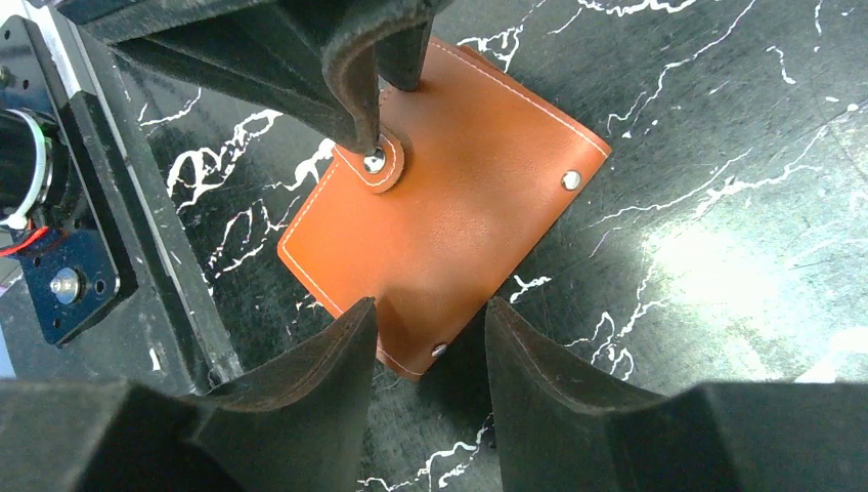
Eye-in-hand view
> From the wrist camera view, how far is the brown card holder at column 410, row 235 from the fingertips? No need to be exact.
3 centimeters
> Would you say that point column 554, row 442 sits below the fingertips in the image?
yes
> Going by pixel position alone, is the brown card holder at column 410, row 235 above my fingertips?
yes
